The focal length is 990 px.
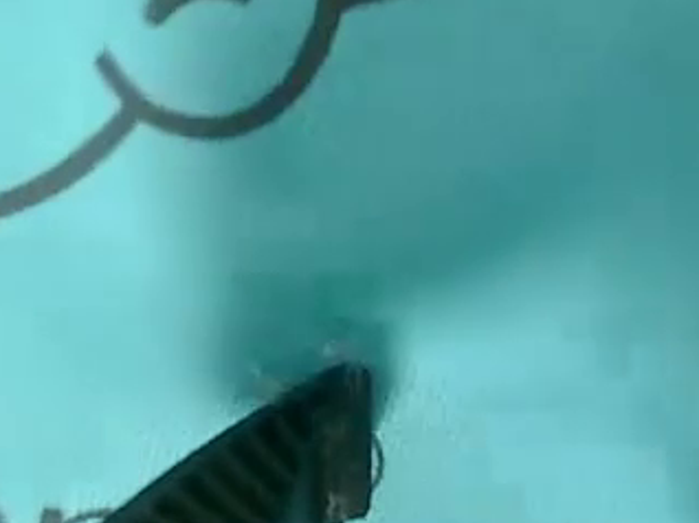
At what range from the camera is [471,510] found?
134 mm

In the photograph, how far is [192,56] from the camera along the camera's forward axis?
0.117 meters

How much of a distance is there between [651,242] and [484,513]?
44 mm

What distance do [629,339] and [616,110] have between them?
29mm

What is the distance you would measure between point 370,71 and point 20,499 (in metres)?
0.079

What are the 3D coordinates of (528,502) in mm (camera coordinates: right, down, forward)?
(24, 32, 132)

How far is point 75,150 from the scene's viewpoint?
124 millimetres

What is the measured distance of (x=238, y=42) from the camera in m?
0.116

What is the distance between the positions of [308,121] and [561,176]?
1.21 inches

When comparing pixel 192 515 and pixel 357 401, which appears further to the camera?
pixel 357 401

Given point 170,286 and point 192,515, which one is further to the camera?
point 170,286

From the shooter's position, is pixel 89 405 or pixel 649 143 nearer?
pixel 649 143

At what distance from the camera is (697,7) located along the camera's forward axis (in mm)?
106

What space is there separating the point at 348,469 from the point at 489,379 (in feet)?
0.069

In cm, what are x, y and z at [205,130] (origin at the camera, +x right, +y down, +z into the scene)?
(-1.7, -1.6, 12.0)

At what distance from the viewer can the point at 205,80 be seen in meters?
0.118

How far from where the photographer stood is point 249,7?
0.377ft

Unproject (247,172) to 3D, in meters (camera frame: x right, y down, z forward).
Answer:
(-0.012, -0.011, 0.121)

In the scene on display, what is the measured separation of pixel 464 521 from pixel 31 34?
0.083m

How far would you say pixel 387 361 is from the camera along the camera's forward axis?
0.418 feet

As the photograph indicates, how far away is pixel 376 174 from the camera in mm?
119
